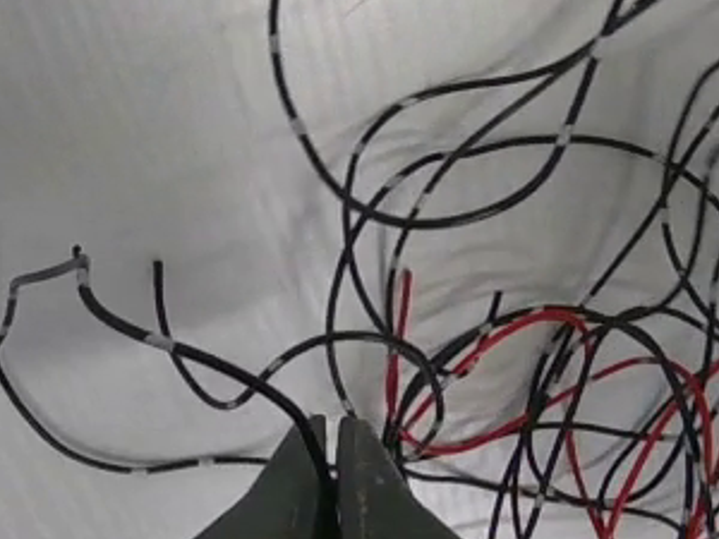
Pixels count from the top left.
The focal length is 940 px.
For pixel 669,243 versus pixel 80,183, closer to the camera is pixel 80,183.
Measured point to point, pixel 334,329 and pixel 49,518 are 7.0 centimeters apart.
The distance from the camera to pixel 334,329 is 18.5 centimeters.
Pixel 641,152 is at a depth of 18.8 centimeters.
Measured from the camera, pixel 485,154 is 17.9 centimeters away.
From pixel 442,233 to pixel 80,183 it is 6.8 centimeters.
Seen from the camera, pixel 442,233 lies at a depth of 18.3 centimeters.
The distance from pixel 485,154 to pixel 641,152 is 3.3 centimeters.
